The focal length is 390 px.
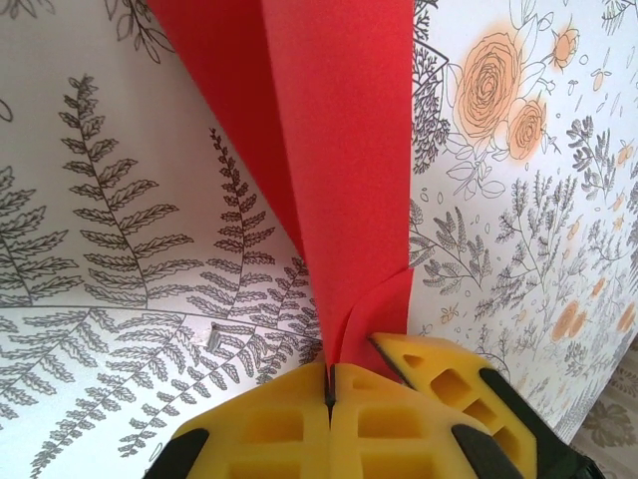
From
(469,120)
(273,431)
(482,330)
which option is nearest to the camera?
(273,431)

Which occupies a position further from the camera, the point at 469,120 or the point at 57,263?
the point at 469,120

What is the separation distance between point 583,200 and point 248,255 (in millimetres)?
240

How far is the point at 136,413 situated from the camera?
0.113 meters

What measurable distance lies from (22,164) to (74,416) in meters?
0.067

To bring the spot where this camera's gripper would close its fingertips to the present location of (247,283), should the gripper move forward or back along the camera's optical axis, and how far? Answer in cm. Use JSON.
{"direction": "forward", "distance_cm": 2.5}

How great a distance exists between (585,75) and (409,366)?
0.174 metres

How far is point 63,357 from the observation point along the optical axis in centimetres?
9.5

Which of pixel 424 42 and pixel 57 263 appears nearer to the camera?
pixel 57 263

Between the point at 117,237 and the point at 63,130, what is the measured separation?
0.085 ft

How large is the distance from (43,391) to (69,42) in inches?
3.18

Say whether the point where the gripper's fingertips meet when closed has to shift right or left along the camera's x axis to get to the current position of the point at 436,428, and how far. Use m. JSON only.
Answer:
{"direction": "right", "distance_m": 0.016}

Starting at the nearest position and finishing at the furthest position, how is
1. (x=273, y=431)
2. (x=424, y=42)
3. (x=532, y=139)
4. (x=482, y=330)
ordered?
(x=273, y=431), (x=424, y=42), (x=532, y=139), (x=482, y=330)

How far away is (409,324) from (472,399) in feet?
0.191

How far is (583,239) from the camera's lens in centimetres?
28.1

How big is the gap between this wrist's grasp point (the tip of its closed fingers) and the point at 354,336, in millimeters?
52

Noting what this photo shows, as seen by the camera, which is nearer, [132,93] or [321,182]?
[132,93]

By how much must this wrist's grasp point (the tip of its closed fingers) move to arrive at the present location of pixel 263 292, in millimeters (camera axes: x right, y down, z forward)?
(-21, -18, 31)

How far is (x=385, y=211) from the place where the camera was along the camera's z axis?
13.6 cm

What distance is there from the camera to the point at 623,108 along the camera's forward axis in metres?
0.236

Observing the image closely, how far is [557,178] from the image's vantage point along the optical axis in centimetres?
21.9

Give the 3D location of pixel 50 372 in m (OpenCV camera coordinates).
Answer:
(-0.067, 0.032, 0.094)

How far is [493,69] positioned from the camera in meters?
0.150

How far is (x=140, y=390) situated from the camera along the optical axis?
111 mm

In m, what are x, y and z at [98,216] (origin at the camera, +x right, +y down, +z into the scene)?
(-0.051, -0.005, 0.088)

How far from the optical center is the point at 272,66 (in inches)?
3.58

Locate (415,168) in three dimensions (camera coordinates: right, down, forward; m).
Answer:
(0.034, -0.027, 0.144)
